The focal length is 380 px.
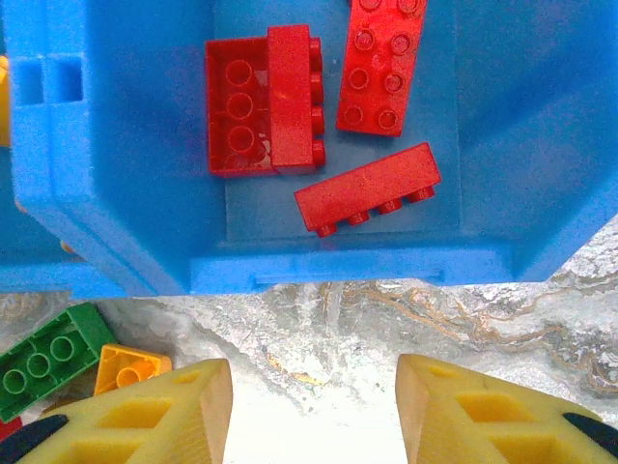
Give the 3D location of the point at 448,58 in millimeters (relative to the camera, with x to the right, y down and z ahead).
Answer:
(72, -91, 195)

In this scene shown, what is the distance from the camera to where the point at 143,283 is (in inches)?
5.60

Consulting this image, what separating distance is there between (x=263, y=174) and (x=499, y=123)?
110 mm

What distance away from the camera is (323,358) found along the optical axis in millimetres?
206

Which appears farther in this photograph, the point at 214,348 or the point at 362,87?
the point at 214,348

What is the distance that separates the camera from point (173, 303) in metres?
0.212

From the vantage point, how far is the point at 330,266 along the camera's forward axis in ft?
0.489

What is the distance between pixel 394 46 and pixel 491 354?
0.528ft

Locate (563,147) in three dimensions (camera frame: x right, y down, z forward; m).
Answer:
(0.073, -0.025, 0.108)

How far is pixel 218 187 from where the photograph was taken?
19.5 cm

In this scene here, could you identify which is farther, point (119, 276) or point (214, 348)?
point (214, 348)

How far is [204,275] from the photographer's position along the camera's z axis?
152 mm

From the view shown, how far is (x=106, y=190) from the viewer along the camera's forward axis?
0.102m

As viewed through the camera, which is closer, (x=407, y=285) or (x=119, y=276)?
(x=119, y=276)

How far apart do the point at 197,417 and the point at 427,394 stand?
4.3cm

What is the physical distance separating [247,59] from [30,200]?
124 millimetres

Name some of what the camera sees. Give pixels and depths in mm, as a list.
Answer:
- blue bin (348, 271): 149 mm

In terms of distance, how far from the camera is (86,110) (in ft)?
0.319
